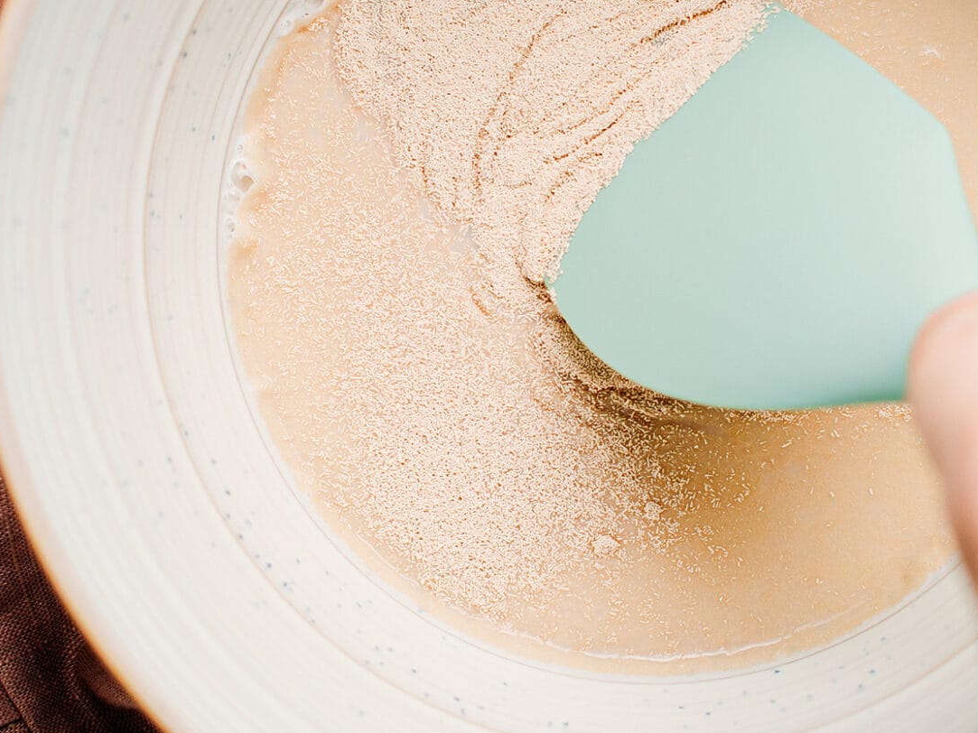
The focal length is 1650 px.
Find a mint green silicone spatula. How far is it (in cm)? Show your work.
Location: (775, 234)
Edge pixels: (586, 344), (945, 132)
Size in pixels = √((945 − 586)² + (344 − 132)²) = 417 px
True size ≈ 6.8 cm
Distance = focal length × true size / size in pixels = 1650 × 6.8 / 417 = 26.9 cm
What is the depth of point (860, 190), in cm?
25.8
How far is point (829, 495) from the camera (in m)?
0.291
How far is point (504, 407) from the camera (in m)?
0.290
